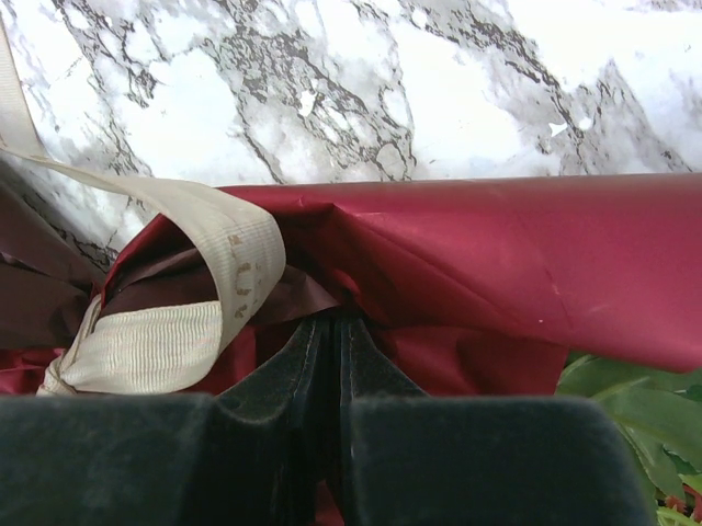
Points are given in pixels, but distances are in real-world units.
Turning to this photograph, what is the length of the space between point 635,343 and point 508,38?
105 mm

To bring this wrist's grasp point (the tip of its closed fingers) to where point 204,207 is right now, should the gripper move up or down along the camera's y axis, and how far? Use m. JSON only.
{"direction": "up", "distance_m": 0.034}

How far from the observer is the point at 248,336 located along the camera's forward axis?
0.422 ft

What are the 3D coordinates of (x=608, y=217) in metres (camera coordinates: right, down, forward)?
(0.060, -0.012, 0.101)

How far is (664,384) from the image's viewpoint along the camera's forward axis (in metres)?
0.13

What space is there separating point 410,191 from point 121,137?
0.356 feet

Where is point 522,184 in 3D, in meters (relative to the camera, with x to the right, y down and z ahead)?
(0.045, -0.022, 0.114)

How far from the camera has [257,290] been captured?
113mm

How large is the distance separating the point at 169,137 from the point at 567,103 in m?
0.14

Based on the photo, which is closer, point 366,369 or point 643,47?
point 366,369

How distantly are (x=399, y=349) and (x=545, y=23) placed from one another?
118 millimetres

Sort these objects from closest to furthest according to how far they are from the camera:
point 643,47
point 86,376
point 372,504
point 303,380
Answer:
point 372,504, point 303,380, point 86,376, point 643,47

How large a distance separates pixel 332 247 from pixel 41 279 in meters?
0.09

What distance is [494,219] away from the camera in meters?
0.11

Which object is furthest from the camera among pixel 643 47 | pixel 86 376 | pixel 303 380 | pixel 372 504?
pixel 643 47

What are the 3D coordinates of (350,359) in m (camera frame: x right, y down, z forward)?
(-0.001, 0.021, 0.096)

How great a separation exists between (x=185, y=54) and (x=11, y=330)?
0.10 m

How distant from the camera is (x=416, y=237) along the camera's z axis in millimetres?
109

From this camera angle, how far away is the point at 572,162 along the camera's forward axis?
148 mm

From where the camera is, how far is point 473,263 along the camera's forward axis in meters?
0.11

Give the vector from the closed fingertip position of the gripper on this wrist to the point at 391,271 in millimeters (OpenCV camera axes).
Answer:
(16, -18, -31)

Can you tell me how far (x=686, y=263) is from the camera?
9.6cm

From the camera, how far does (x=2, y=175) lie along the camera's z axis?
156 millimetres

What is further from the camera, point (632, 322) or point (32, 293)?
point (32, 293)

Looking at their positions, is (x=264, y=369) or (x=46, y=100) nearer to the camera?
(x=264, y=369)

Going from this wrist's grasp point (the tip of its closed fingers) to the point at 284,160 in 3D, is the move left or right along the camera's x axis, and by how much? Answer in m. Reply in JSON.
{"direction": "left", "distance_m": 0.019}

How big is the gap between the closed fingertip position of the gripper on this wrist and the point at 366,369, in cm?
5.9
